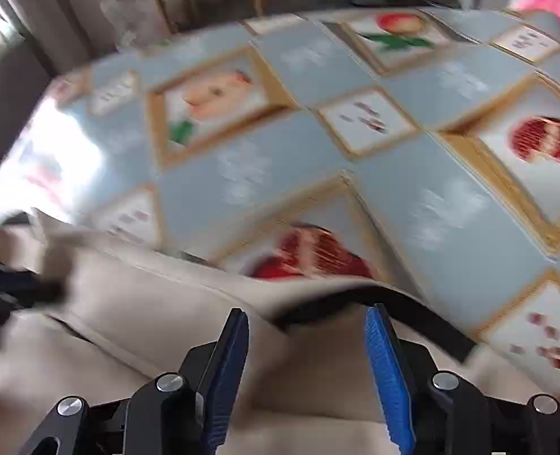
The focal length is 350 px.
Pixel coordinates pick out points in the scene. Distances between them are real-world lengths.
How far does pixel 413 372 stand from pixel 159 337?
14.0 centimetres

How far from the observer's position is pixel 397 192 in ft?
0.752

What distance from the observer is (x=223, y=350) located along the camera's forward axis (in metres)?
0.092

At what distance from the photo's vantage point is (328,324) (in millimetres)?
177

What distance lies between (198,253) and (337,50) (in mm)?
243

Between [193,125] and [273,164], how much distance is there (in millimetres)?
95

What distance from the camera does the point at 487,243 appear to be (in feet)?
0.606

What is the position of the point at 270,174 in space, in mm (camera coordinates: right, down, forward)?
(-7, -39, 256)

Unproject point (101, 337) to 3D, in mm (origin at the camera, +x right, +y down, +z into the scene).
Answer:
(-107, 64, 181)

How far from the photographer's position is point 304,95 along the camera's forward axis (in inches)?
11.52

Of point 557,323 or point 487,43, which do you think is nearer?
point 557,323

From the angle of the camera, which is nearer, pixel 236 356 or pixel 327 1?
pixel 236 356

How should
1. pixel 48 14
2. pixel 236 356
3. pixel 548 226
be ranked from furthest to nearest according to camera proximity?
pixel 48 14
pixel 548 226
pixel 236 356

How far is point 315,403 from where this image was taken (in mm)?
162

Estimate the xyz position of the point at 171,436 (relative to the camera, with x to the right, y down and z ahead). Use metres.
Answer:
(-0.024, 0.044, 0.062)

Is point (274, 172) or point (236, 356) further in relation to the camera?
point (274, 172)

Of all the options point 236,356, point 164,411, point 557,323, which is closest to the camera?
point 164,411

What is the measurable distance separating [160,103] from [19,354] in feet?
0.884

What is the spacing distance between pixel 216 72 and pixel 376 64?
0.163 metres

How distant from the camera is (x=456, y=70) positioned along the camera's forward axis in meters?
0.273

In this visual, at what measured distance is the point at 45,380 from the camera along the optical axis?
19.1cm

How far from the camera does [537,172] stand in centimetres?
18.9

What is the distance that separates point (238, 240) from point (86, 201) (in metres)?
0.161
